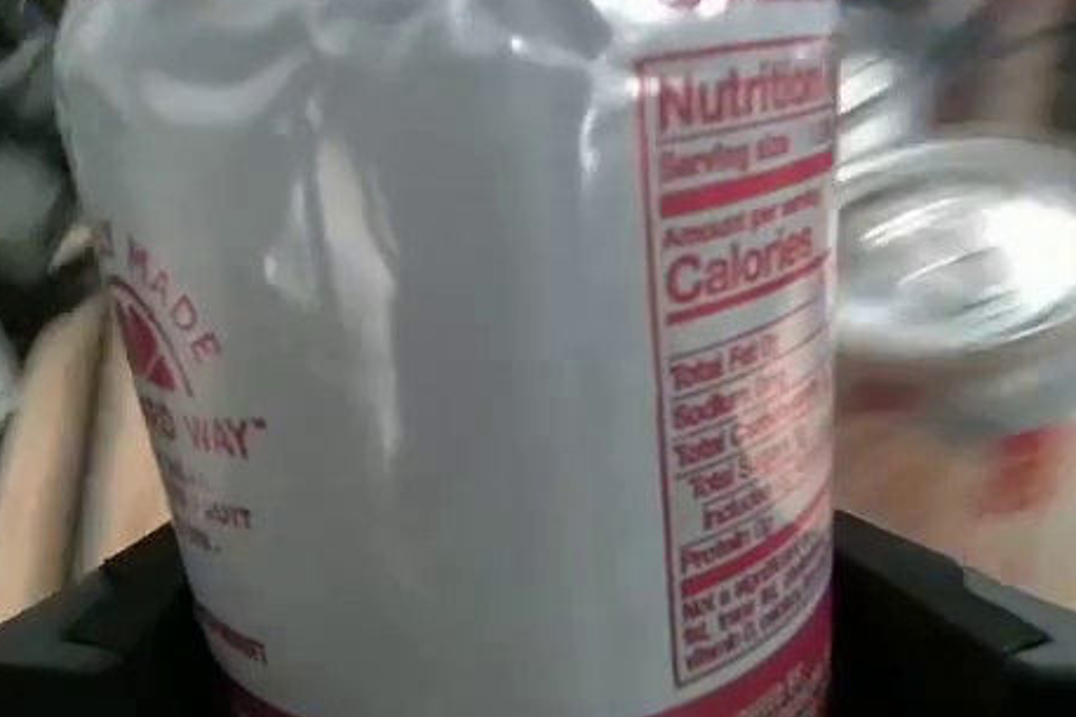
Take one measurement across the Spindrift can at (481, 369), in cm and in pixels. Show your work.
Physical size ≈ 5.8 cm
Endpoints: (137, 369), (828, 369)
Size in pixels = 828 - 137 = 691 px
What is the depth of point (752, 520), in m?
0.062
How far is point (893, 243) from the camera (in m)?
0.135
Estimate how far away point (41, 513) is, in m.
0.479
